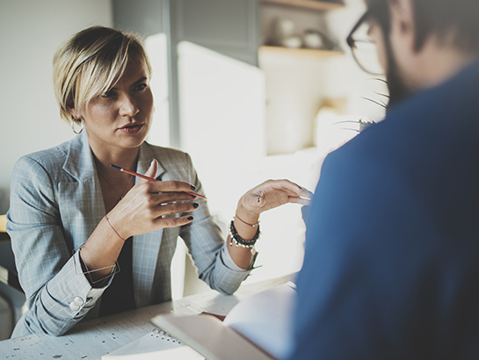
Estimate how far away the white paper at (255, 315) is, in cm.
68.0
